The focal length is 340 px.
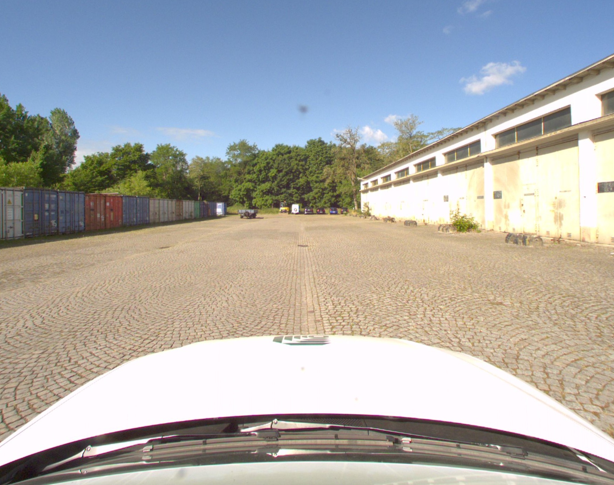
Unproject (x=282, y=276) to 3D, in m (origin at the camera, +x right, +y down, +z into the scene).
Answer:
(-0.58, 0.74, 7.99)

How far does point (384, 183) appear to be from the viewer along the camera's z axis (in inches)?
1513

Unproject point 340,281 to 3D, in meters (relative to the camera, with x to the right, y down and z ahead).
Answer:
(0.68, 0.78, 7.31)

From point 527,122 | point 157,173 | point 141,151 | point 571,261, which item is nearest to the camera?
point 571,261

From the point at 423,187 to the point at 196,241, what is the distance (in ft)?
60.3

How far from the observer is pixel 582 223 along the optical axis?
12.0 metres

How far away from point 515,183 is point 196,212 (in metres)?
40.3

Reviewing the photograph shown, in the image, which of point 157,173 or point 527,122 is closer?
point 527,122

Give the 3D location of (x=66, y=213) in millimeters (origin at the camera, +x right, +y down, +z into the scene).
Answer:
(-14612, -1738, 20199)

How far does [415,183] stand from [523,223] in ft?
46.7

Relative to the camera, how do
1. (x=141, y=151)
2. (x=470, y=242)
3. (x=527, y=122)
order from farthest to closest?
(x=141, y=151)
(x=527, y=122)
(x=470, y=242)

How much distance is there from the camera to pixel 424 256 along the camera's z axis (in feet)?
32.6

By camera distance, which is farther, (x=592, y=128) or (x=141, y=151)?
(x=141, y=151)

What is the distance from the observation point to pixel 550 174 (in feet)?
44.2

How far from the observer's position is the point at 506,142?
1633 centimetres

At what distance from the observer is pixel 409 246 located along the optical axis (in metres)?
12.5

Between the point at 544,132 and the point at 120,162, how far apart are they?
63989mm

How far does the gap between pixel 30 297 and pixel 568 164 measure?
16.3 metres

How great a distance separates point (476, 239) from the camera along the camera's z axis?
46.2ft

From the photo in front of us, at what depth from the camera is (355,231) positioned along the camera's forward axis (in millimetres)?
20817

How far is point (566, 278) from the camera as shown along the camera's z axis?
668 centimetres

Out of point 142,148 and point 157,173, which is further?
point 157,173

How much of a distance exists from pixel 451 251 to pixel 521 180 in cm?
732
